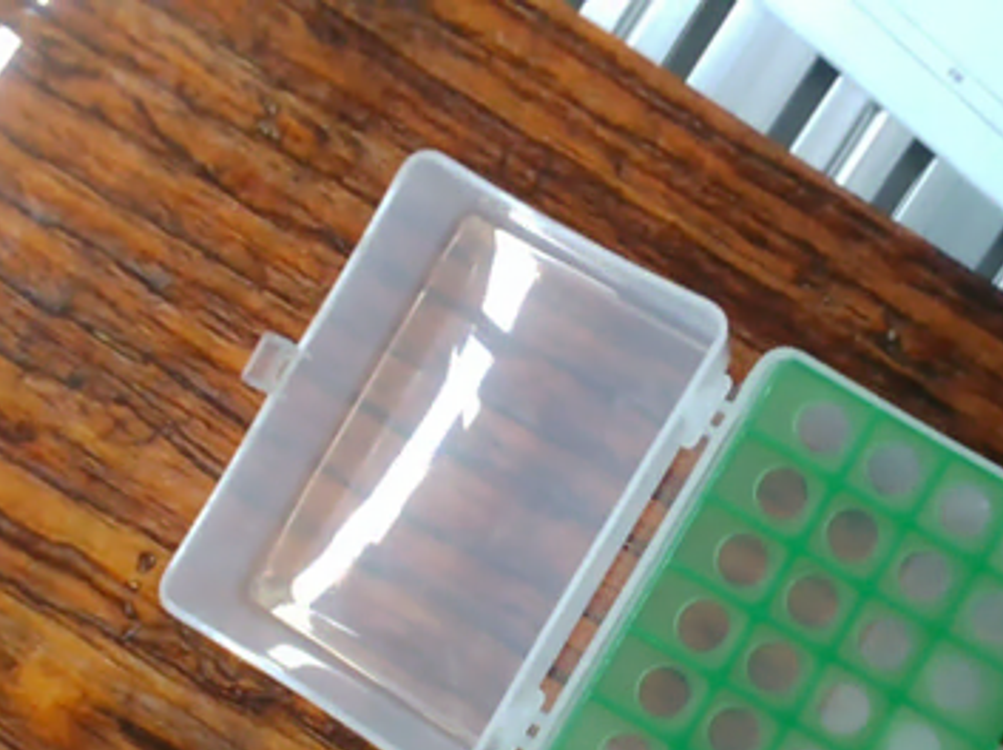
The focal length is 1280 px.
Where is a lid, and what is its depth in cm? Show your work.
Location: (504, 379)
Edges: (280, 372), (609, 564)
Apparent size = sqrt((609 - 280)^2 + (564 - 372)^2) = 381 px
Physical size: about 9.3 cm
Depth = focal length * physical size / apparent size = 1280 * 9.3 / 381 = 31.2 cm
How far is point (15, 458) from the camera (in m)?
0.41
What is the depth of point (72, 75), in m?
0.40
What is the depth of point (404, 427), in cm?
34.6
